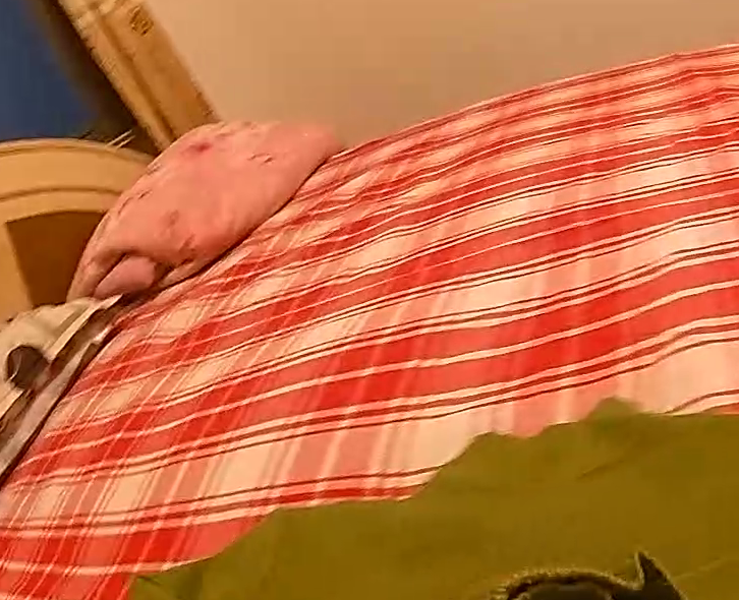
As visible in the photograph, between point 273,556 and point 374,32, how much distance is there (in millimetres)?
1590

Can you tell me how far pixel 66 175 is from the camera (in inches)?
53.50

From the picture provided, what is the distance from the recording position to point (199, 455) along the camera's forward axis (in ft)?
1.668

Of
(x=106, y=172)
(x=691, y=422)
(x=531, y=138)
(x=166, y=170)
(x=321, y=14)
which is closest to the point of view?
(x=691, y=422)

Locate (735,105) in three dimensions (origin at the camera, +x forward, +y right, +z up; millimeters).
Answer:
(658, 430, 270)

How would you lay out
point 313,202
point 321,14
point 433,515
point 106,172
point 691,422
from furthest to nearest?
1. point 321,14
2. point 106,172
3. point 313,202
4. point 433,515
5. point 691,422

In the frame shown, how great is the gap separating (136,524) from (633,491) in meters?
0.403

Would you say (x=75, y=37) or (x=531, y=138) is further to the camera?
(x=75, y=37)

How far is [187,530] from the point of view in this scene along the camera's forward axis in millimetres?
434

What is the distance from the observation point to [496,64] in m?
1.642

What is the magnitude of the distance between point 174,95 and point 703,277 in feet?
5.172

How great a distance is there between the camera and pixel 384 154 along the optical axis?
114.8 cm

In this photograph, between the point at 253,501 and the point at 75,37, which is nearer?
the point at 253,501

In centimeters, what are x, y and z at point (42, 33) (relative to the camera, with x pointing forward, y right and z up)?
(149.7, -93.7, 81.2)

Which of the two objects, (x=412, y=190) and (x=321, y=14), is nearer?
(x=412, y=190)

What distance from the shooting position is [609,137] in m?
0.719

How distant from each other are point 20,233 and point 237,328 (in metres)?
0.826

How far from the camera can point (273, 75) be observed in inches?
68.36

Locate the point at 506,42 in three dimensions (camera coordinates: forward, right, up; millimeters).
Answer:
(1609, 342, 733)

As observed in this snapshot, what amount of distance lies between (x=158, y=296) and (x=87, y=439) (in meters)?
0.373

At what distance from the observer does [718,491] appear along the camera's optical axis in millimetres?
235

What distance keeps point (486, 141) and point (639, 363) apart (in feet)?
2.057

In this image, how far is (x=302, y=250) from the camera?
2.740ft
